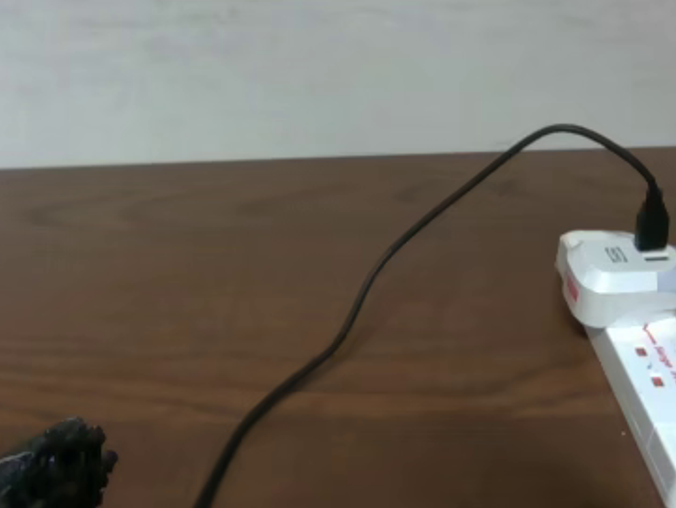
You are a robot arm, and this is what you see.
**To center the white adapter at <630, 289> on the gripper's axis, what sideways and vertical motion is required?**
Go 13.0 cm right and 8.6 cm down.

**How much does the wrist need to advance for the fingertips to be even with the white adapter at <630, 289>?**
Looks like 21.8 cm.

